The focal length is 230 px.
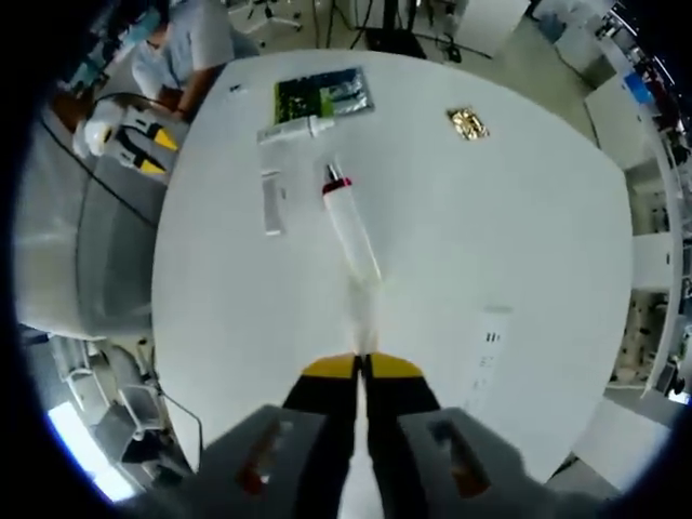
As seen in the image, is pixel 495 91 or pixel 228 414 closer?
pixel 228 414

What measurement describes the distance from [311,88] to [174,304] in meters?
0.440

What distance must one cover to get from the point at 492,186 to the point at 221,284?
1.431ft

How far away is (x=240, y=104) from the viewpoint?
0.306 m

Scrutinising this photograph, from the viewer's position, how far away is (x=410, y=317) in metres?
0.287

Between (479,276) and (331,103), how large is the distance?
1.129 feet

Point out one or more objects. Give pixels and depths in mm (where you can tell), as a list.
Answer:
- round white table (519, 238): 292 mm
- small white tube (270, 202): 266 mm
- person (189, 43)
- red-capped tube (348, 222): 289 mm
- green packet (322, 94): 302 mm
- capped tube (295, 131): 275 mm

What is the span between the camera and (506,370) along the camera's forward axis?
0.922 feet

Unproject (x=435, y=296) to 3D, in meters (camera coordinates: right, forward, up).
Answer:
(0.099, 0.288, -0.058)

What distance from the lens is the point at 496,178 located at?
0.297 meters

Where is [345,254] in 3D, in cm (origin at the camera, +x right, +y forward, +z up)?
(-2.0, 29.1, -0.2)

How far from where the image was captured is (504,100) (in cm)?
30.8

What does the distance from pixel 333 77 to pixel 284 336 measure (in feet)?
1.396

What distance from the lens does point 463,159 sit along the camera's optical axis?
0.299 metres

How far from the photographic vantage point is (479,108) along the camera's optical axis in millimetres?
305

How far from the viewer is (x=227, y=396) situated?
279 mm
